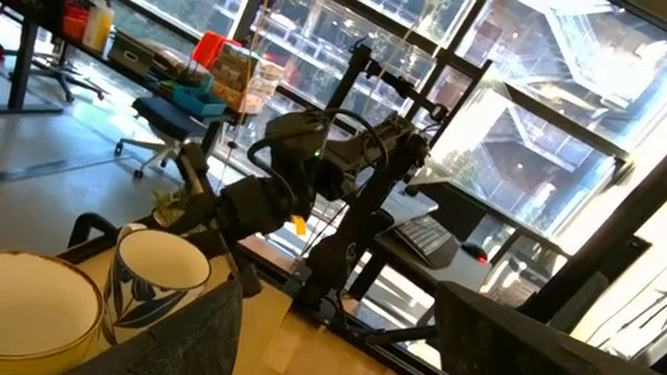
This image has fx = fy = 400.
Q1. Along the tool's pointing axis, how far past the tip is the cream mug at pixel (1, 310)?
A1. 10.1cm

Q2. Along the gripper frame's vertical axis, how far is the cream mug at pixel (1, 310) from where the gripper points?
A2. down: 6.8cm

Q3. Operator check: the cream mug at pixel (1, 310) left or right of TCP?
A3. left

